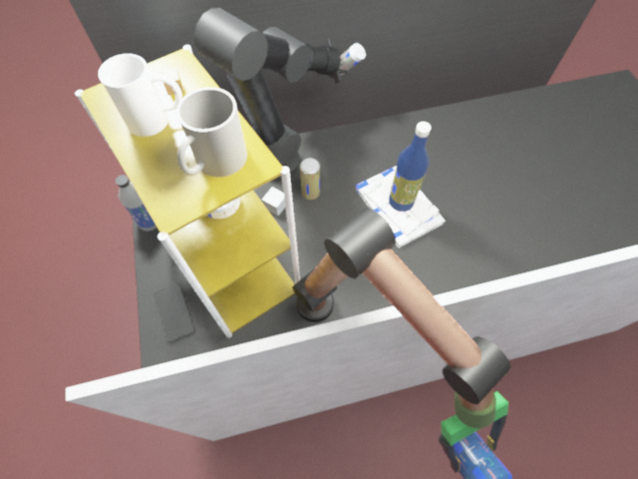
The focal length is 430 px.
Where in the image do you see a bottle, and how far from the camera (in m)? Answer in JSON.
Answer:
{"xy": [410, 172], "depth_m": 1.056}

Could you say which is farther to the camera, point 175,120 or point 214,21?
point 214,21

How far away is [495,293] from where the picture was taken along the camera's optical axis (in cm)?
80.3

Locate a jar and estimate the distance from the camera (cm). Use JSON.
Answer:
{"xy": [478, 459], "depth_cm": 81.0}

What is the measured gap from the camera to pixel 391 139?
1.382 metres

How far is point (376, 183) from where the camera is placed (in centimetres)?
128.0

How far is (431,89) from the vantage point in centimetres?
180.0

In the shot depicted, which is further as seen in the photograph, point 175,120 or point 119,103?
point 175,120

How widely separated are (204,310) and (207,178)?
537 mm

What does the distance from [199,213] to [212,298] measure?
20.74 inches

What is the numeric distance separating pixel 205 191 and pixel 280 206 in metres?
0.571

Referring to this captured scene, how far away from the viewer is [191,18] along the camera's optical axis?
1284mm

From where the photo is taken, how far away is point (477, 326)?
3.377 ft

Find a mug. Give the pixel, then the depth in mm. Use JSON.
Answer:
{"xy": [214, 144], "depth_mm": 606}

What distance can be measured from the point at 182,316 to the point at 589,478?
5.294ft

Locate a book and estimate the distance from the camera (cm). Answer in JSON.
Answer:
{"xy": [398, 218], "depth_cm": 120.8}

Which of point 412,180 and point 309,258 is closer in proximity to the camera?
point 412,180

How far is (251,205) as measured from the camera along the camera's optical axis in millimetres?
953

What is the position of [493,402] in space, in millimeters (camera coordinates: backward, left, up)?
(-721, -291, -272)

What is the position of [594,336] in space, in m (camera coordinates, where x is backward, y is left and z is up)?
(-1.871, -1.192, -0.420)

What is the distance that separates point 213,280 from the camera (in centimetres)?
86.8
